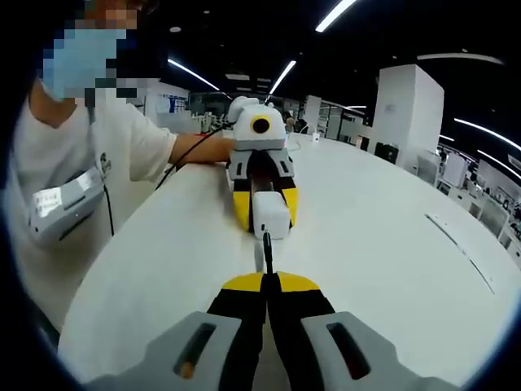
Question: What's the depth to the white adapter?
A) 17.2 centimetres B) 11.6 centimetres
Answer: A

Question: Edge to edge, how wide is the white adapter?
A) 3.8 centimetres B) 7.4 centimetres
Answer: A

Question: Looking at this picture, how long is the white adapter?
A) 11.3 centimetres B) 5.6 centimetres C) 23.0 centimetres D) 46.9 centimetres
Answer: B

